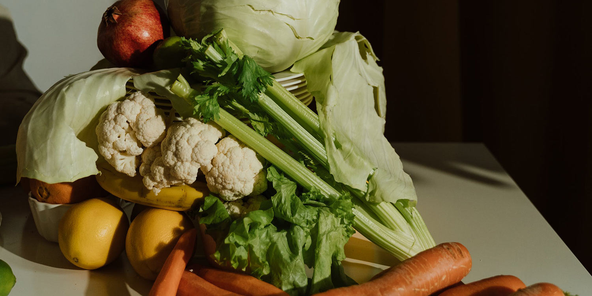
What distance is the cauliflower floret near (129, 131) from the camera at? A rough figure will do. -> 68 cm
How far from the camera would you say the cauliflower near (180, 154) is? A rough figure will do. -> 66 cm
what is distance of the green leafy vegetable near (313, 184) to the camera
A rough figure will do. -> 67 cm
does the camera sit more than 200 cm from the spot at pixel (83, 122) -> no
In three-dimensional space, how far apart are the cauliflower floret near (129, 131) and the banana near (148, 196)? A rough figure will do. -> 7 cm
dist the orange fruit near (66, 190) to the green leafy vegetable near (313, 184)? A rough figure will do. -> 28 cm
